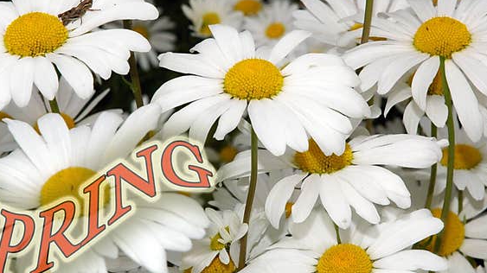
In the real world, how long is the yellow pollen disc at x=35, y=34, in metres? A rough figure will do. About 0.02 m
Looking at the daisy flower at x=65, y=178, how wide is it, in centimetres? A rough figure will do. About 6 cm
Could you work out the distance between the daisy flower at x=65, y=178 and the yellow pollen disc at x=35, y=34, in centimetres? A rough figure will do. About 5 cm
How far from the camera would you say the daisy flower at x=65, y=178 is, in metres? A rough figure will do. About 0.40 m
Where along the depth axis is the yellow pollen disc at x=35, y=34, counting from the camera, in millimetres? About 428 mm
